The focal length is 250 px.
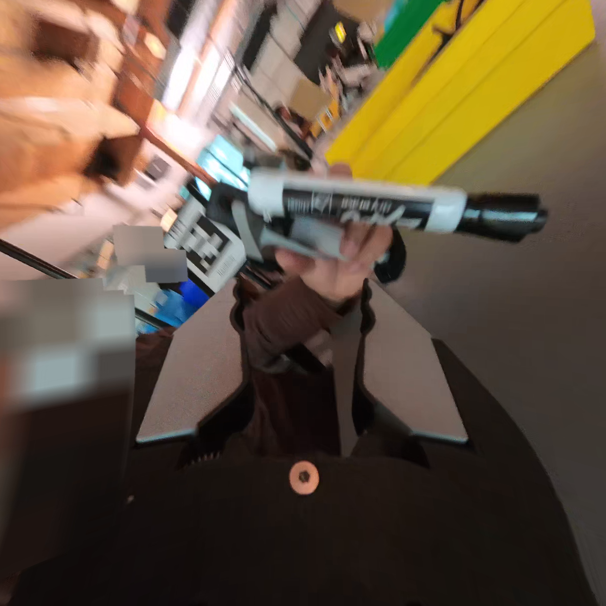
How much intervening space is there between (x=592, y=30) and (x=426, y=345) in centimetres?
38.0

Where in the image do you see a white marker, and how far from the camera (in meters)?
(360,206), 0.104 meters

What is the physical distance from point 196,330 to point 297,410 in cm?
32.4

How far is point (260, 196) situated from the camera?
0.114 meters

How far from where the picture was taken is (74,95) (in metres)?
3.472

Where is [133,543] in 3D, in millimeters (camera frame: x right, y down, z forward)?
(-28, 39, 41)

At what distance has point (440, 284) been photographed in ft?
0.763

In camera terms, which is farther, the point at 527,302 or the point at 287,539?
the point at 527,302

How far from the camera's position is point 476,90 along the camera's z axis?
0.869 ft

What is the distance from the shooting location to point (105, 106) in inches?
156.96

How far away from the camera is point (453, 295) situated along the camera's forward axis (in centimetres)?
21.5

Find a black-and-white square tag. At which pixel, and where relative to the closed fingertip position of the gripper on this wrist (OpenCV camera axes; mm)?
(206, 242), offset (-321, -187, 697)

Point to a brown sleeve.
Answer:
(288, 324)

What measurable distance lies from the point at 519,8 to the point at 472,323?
28.5 centimetres

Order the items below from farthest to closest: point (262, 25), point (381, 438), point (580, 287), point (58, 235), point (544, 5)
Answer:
point (58, 235)
point (262, 25)
point (544, 5)
point (580, 287)
point (381, 438)

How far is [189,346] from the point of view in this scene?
86 millimetres

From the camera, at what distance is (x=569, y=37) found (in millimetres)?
238

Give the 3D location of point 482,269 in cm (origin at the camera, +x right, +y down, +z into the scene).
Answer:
(14.6, -2.7, 20.6)

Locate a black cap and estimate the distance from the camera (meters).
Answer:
(505,216), 0.095 meters

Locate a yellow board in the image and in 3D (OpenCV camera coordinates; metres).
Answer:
(459,92), at (0.163, -0.220, 0.266)

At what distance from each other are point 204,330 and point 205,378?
0.076ft

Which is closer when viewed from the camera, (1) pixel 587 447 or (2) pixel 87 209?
(1) pixel 587 447
